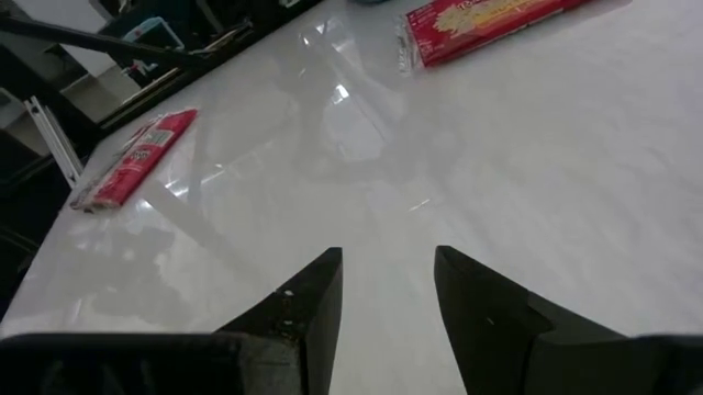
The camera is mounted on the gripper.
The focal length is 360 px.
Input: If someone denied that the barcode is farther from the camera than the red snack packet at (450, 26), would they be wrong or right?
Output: wrong
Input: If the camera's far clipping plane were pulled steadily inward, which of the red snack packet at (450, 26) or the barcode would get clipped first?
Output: the barcode
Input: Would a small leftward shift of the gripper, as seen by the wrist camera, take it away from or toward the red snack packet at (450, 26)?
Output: away from
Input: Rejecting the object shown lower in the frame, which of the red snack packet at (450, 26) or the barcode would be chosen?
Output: the red snack packet
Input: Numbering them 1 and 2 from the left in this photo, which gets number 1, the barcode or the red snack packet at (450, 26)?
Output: the barcode
